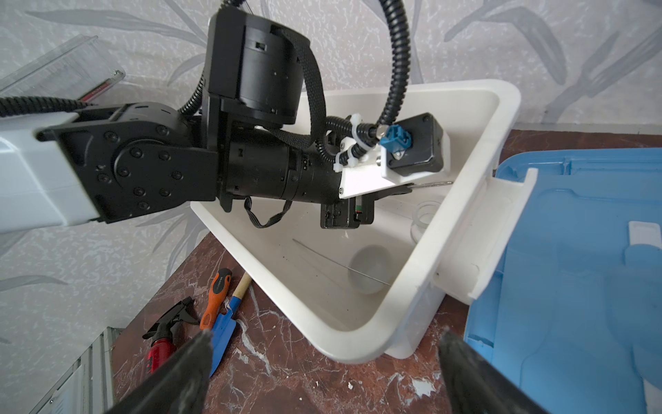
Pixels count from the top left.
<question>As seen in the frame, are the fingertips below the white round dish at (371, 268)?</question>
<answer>Yes.</answer>
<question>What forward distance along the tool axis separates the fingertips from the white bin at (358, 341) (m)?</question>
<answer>About 0.020 m.</answer>
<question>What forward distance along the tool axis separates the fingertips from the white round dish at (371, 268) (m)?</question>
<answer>About 0.180 m.</answer>
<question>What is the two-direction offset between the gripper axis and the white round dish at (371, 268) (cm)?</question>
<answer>The gripper should go 6.7 cm to the right and 11.8 cm down.</answer>
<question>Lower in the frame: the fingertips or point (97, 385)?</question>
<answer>In the frame, point (97, 385) appears lower than the fingertips.</answer>
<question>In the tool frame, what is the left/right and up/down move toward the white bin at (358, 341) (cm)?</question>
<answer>The sideways and vertical offset from the gripper's axis to the white bin at (358, 341) is 2.0 cm to the right and 2.8 cm down.</answer>
